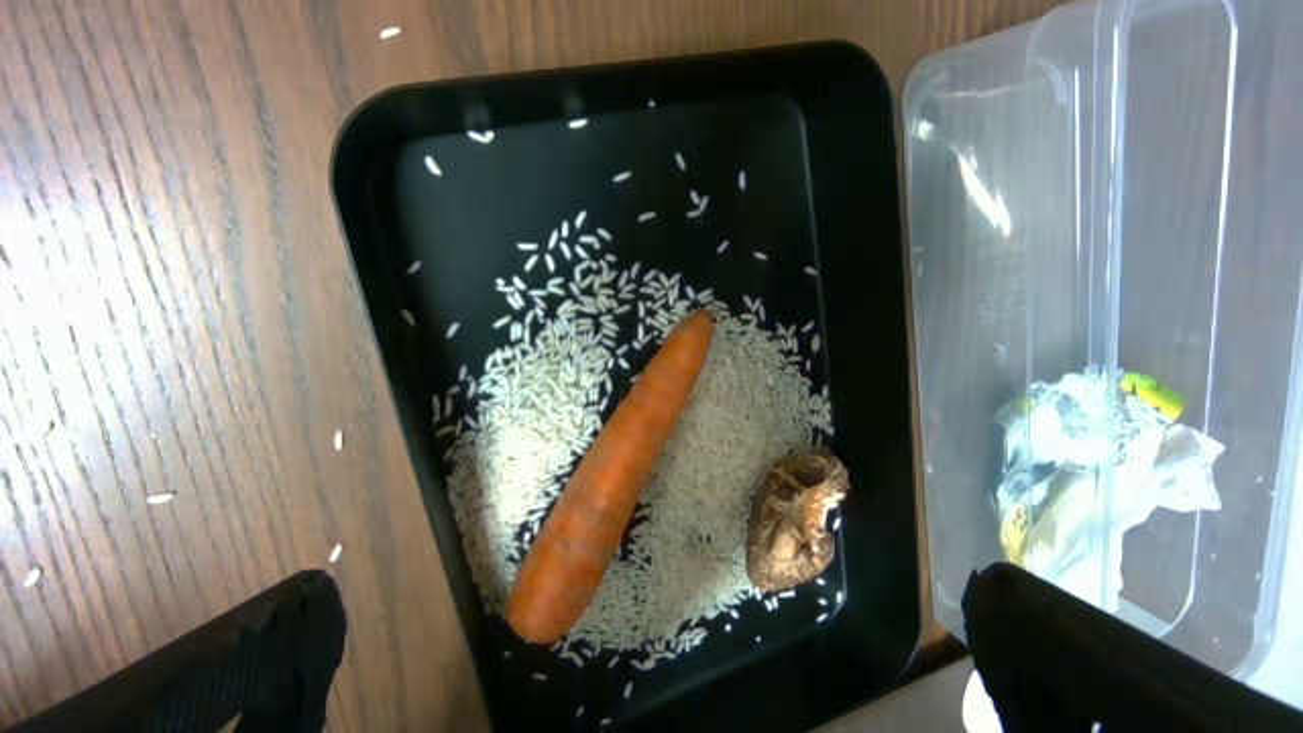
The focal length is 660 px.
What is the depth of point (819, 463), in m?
0.28
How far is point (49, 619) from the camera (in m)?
0.20
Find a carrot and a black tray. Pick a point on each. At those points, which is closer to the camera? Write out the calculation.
Carrot: pixel (573, 552), depth ≈ 23.1 cm
Black tray: pixel (776, 113), depth ≈ 25.8 cm
Depths: 23.1 < 25.8
Closer: carrot
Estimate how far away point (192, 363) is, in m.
0.20
